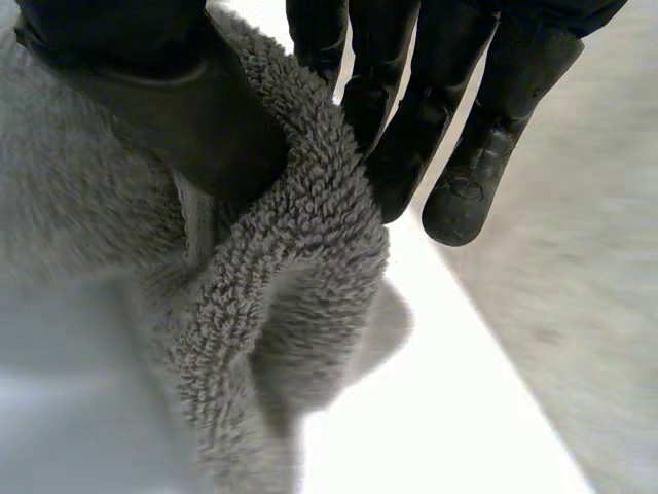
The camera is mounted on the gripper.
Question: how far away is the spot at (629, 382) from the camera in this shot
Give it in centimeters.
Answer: Around 54.2 centimeters.

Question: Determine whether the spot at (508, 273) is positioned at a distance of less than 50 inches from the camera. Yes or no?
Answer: Yes.

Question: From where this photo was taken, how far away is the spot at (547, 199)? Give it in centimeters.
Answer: Around 62.1 centimeters.

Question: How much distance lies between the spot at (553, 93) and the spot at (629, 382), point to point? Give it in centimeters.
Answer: Around 43.5 centimeters.

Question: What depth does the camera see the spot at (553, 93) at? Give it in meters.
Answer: Around 0.628 meters.

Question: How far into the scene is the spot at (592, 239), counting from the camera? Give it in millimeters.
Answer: Around 581 millimeters.

